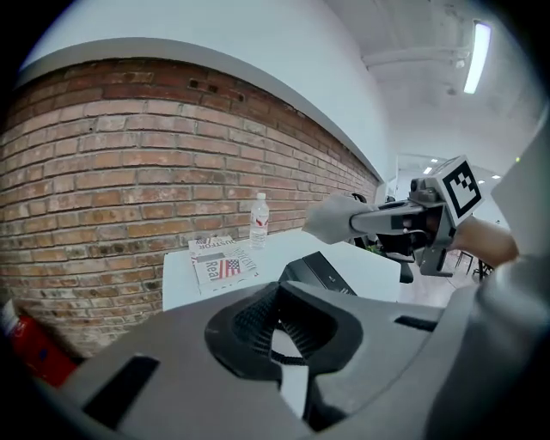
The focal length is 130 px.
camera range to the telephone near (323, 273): 28.4 cm.
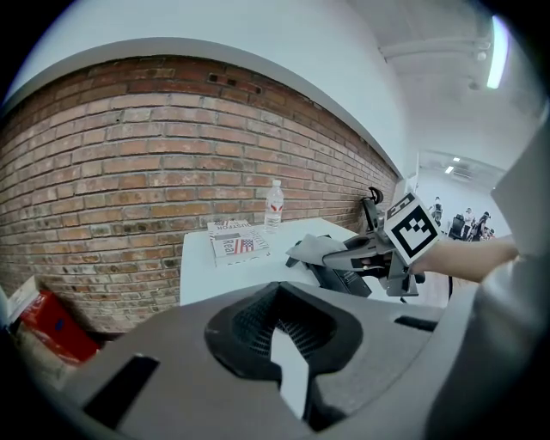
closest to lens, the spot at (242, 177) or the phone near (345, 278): The phone near (345, 278).
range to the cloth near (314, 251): 25.0 cm.
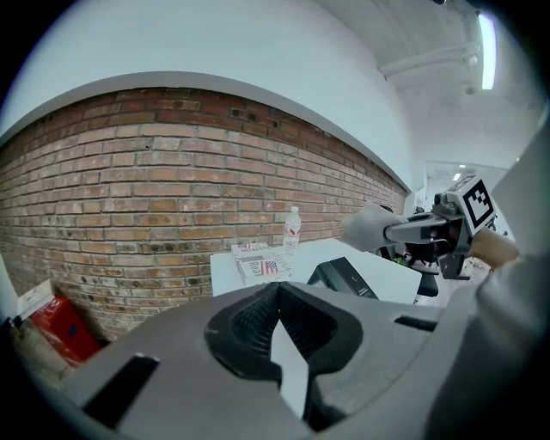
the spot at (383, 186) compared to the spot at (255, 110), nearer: The spot at (255, 110).
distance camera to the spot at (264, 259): 47.2 cm.
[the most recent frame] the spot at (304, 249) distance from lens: 68.6 cm.
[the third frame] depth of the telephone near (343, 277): 31.6 cm.
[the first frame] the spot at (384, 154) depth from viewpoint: 175.3 cm.
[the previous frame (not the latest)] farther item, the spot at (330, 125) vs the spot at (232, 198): The spot at (330, 125).
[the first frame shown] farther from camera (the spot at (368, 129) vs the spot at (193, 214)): The spot at (368, 129).
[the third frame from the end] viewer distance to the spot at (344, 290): 25.8 cm.
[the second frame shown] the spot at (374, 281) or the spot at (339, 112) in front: The spot at (374, 281).
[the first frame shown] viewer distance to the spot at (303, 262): 29.4 cm.
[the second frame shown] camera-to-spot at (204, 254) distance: 36.4 cm.
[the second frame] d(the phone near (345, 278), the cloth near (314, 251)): 10.5 cm.
